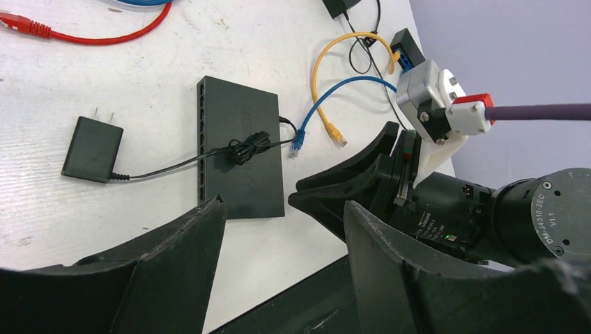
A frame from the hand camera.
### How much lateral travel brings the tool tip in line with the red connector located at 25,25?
22.0 centimetres left or so.

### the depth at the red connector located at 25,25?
The red connector located at 25,25 sits about 24.8 centimetres away.

